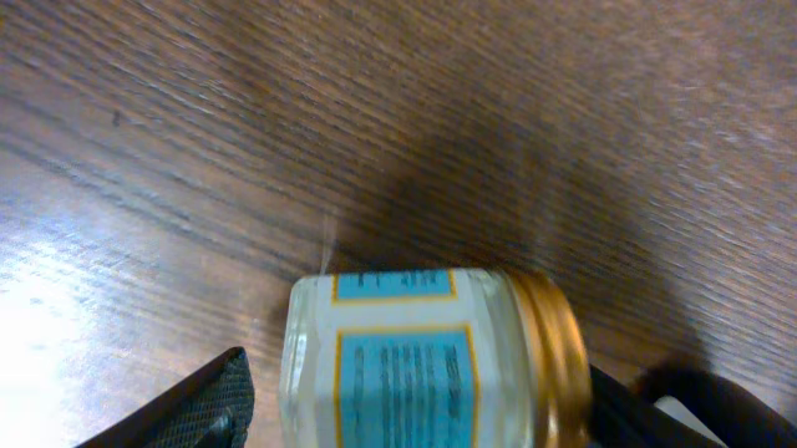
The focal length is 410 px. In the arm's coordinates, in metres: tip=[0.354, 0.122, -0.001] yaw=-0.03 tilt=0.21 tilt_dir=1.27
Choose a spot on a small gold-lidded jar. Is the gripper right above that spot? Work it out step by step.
Small gold-lidded jar: pixel (436, 355)
Going straight down, the gripper lands at: (394, 345)
Error right in the image ≈ 0.006 m
Error up in the image ≈ 0.016 m (as if seen from straight overhead; perspective puts the point's pixel below the landing spot)
Image right, in the arm's axes = (cos(yaw), sin(yaw)) = (cos(-0.03), sin(-0.03)) = (1.000, -0.030)
Image up, in the arm's axes = (-sin(yaw), cos(yaw)) = (0.030, 1.000)
Move = error right * image right + error up * image up = 0.006 * (1.000, -0.030) + 0.016 * (0.030, 1.000) = (0.006, 0.016) m
Target = tip + move = (0.354, 0.122) + (0.006, 0.016) = (0.360, 0.138) m
Length of the move = sqrt(0.006^2 + 0.016^2) = 0.017 m
Lined up (within 0.02 m)? 0.017 < 0.02, so yes
